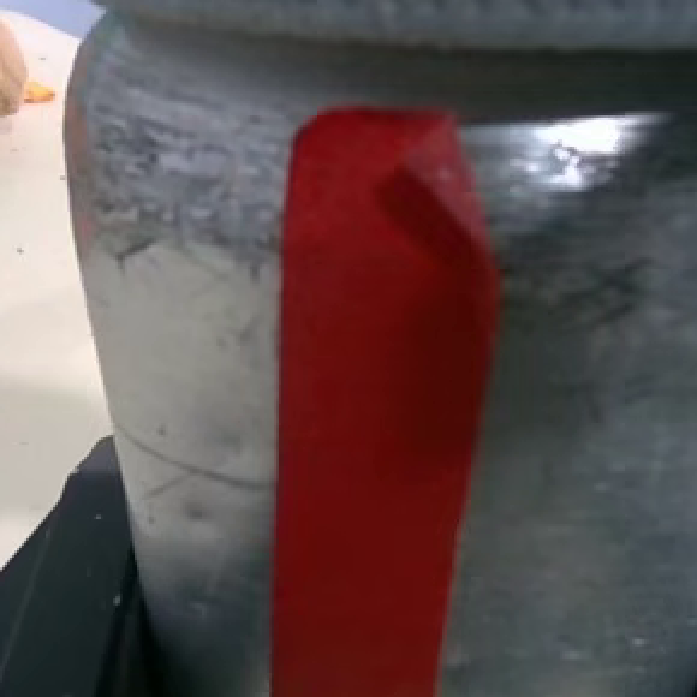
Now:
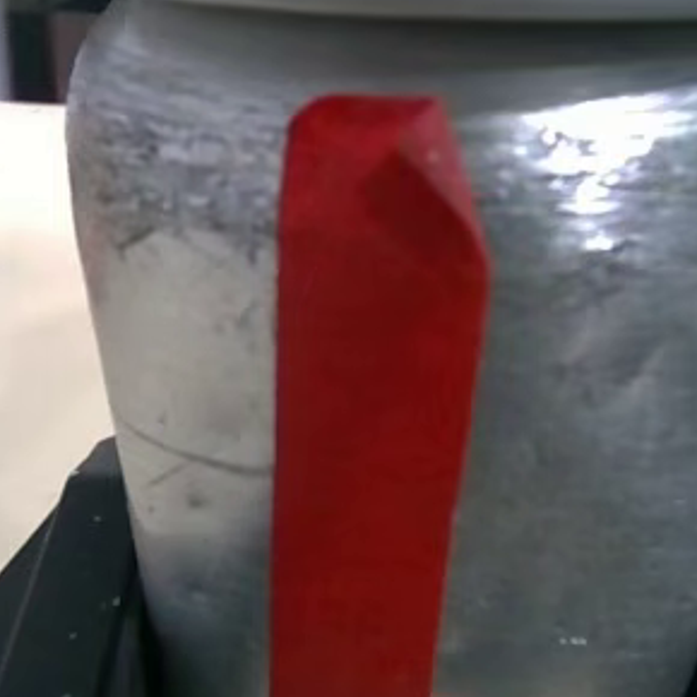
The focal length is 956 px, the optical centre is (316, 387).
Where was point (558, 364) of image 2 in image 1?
moved
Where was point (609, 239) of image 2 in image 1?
moved
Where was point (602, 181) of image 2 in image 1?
moved
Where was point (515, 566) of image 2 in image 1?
moved
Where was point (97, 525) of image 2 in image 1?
on the gripper
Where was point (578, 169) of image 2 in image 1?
moved
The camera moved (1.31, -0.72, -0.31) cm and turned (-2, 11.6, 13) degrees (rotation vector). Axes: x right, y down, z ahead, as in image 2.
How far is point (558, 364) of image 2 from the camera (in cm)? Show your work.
Same point in image 1: it moved, so can't triangulate
Estimated depth ≈ 5.3 cm
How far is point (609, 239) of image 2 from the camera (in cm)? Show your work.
Same point in image 1: it moved, so can't triangulate
Estimated depth ≈ 5.3 cm
